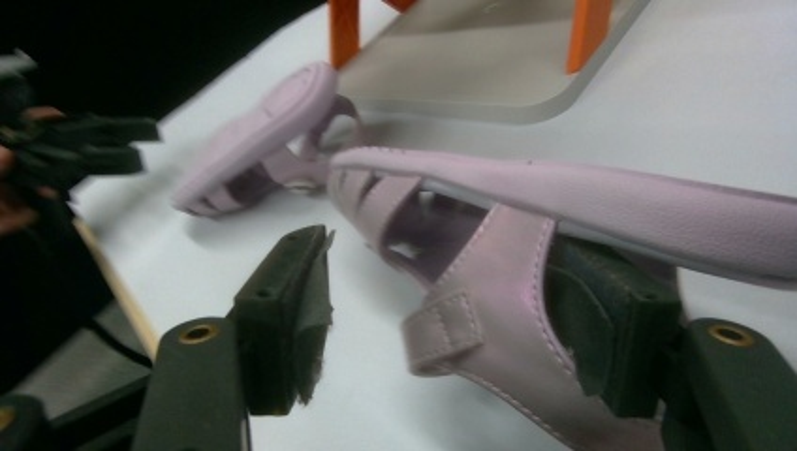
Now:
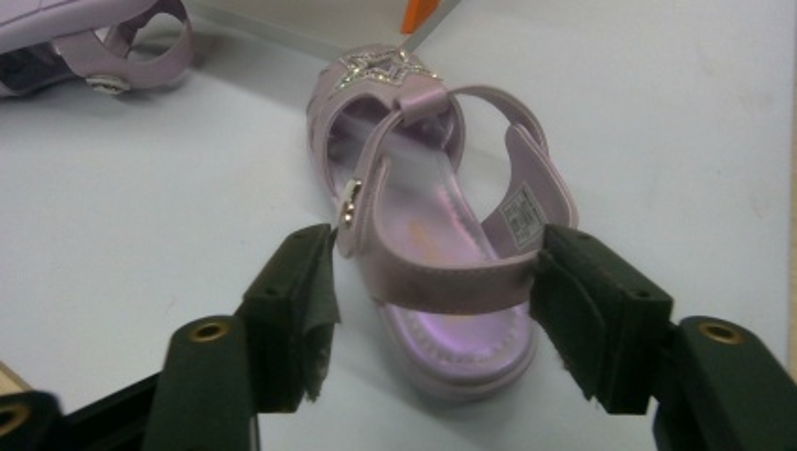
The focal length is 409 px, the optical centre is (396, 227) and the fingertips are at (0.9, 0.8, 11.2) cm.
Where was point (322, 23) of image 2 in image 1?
[486, 86]
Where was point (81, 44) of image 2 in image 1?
[280, 157]
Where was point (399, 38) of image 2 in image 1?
[565, 80]
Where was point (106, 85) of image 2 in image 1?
[298, 187]
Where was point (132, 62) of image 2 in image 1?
[316, 163]
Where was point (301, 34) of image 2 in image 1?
[464, 103]
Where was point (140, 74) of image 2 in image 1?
[321, 172]
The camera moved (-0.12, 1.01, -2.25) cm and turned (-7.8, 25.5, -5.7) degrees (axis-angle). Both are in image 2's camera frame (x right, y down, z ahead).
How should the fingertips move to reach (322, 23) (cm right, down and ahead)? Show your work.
Match in image 1: (486, 86)
Lens distortion: small, but the point shifts too little to triangulate reliably
Depth by eye ≈ 26.9 cm
Right of the camera = (x − centre x) × depth / focal length = (322 − 396) × 26.9 / 409 = -4.9 cm
Down from the camera = (y − centre y) × depth / focal length = (23 − 227) × 26.9 / 409 = -13.4 cm
From the fingertips = (right, down, depth) − fingertips = (-4.9, -13.4, 26.9) − (0.9, 0.8, 11.2) = (-5.8, -14.2, 15.7) cm
If I closed now, would that point be between the fingertips? no
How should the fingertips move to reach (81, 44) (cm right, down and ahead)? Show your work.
Match in image 1: (280, 157)
Lens distortion: small
With the camera's turn undone = (280, 157) rotated by (7.8, -25.5, 5.7) degrees = (40, 42)
Disparity in x = 40 − 81 = -41 px
Pixels from centre = 40 − 396 = -356 px
Depth = (focal length × move right − pixels from centre × move ahead) / disparity = (409 × (-0.12) − (-356) × (-2.25)) / (-41) = (-49.08 − 801) / (-41) = -850.08 / (-41) = 20.7 cm
Right of the camera ≈ -16.1 cm
Down from the camera ≈ -9.4 cm
From the fingertips = (right, down, depth) − fingertips = (-16.1, -9.4, 20.7) − (0.9, 0.8, 11.2) = (-17.0, -10.2, 9.5) cm
If I closed now, would that point be between the fingertips? no
